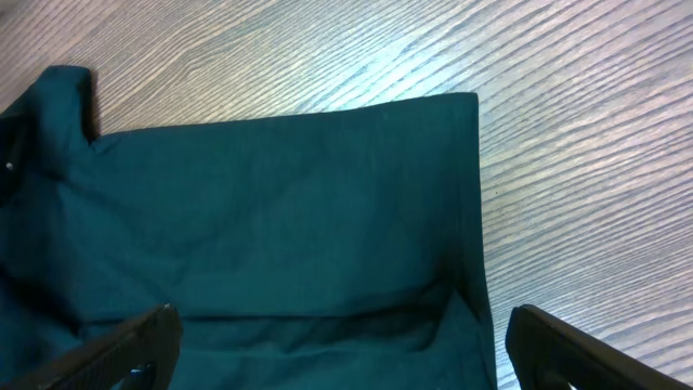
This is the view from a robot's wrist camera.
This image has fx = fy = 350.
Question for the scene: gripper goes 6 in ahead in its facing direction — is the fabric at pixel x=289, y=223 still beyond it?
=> yes
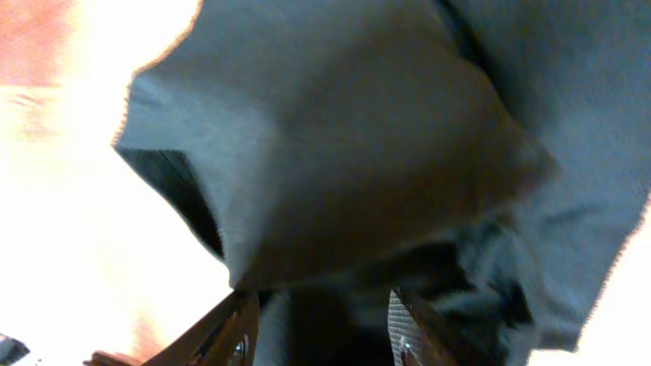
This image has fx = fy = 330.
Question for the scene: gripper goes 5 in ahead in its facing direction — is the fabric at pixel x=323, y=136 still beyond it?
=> no
